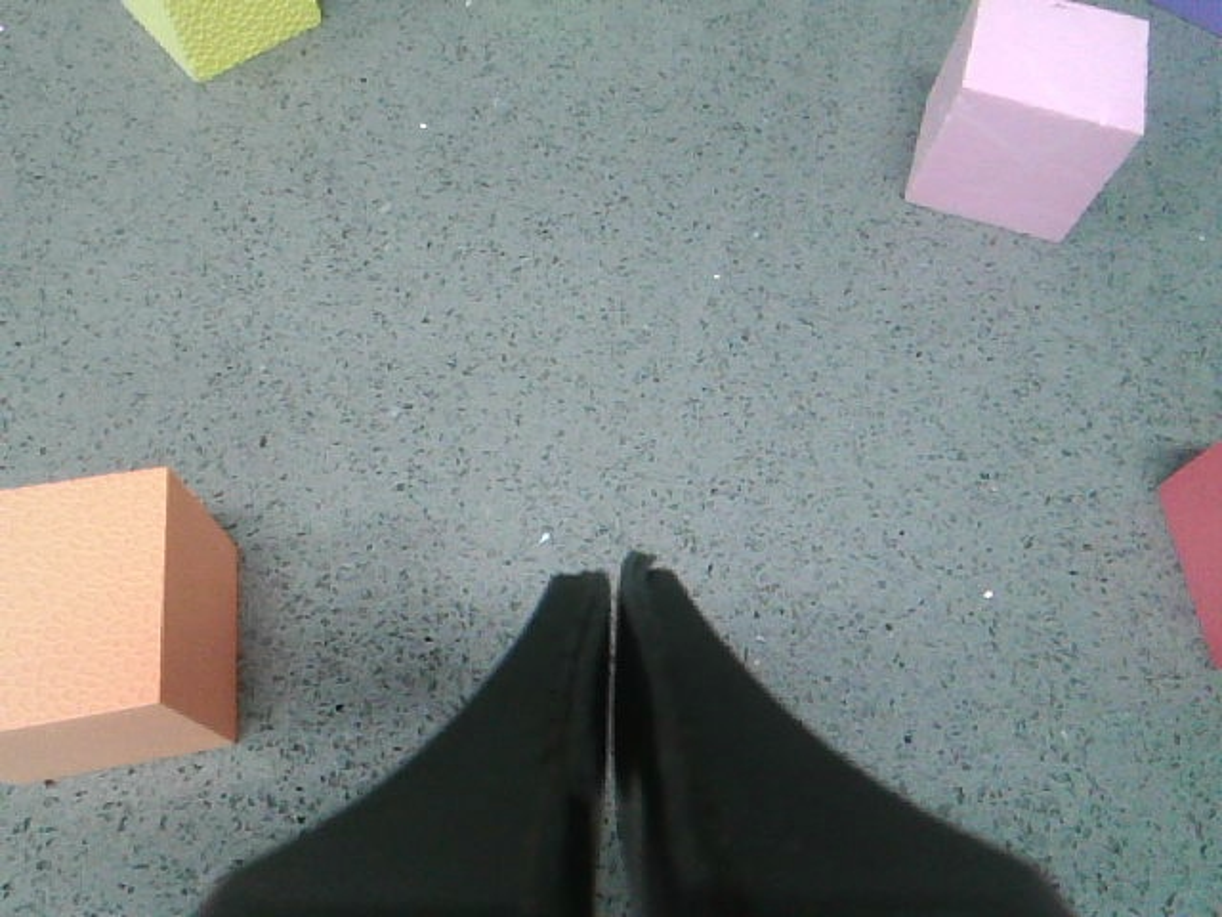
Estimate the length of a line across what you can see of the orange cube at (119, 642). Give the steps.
Physical size ≈ 8.0 cm
Edges: (119, 474), (119, 765)
Apparent size = 765 - 474 = 291 px
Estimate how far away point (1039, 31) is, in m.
0.338
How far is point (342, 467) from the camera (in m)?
0.308
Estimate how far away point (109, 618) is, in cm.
22.1
